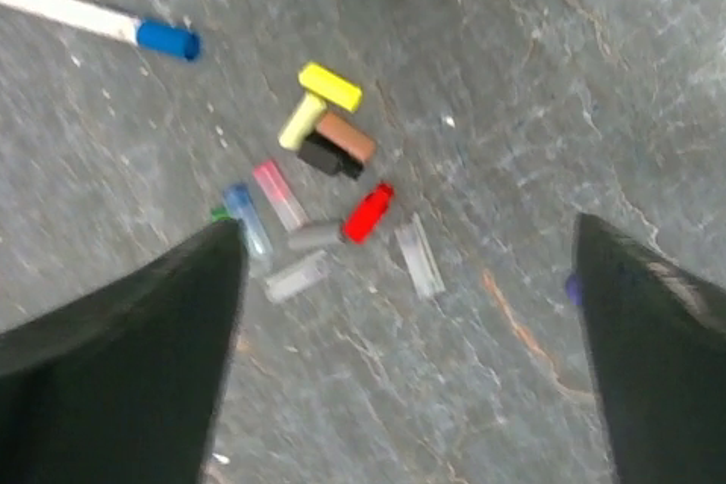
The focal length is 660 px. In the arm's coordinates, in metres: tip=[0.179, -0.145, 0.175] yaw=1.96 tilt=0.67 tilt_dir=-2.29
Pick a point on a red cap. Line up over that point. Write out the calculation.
Red cap: at (364, 219)
Going straight down, the gripper lands at: (535, 89)
Offset right in the image ≈ -0.081 m
Offset up in the image ≈ -0.069 m
Image right, in the arm's axes = (cos(yaw), sin(yaw)) = (cos(1.96), sin(1.96)) = (-0.379, 0.925)
Image up, in the arm's axes = (-sin(yaw), cos(yaw)) = (-0.925, -0.379)
Move = offset right × image right + offset up × image up = -0.081 × (-0.379, 0.925) + (-0.069) × (-0.925, -0.379) = (0.095, -0.049) m
Target = tip + move = (0.179, -0.145) + (0.095, -0.049) = (0.274, -0.194) m
Distance to move = √(0.095² + (-0.049)²) = 0.107 m
Already lined up (within 0.02 m)? 0.107 ≥ 0.02, so no
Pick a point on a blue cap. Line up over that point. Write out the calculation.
Blue cap: at (158, 37)
Going straight down, the gripper lands at: (535, 89)
Offset right in the image ≈ -0.195 m
Offset up in the image ≈ 0.020 m
Image right, in the arm's axes = (cos(yaw), sin(yaw)) = (cos(1.96), sin(1.96)) = (-0.379, 0.925)
Image up, in the arm's axes = (-sin(yaw), cos(yaw)) = (-0.925, -0.379)
Move = offset right × image right + offset up × image up = -0.195 × (-0.379, 0.925) + 0.020 × (-0.925, -0.379) = (0.055, -0.188) m
Target = tip + move = (0.179, -0.145) + (0.055, -0.188) = (0.234, -0.333) m
Distance to move = √(0.055² + (-0.188)²) = 0.196 m
Already lined up (within 0.02 m)? 0.196 ≥ 0.02, so no
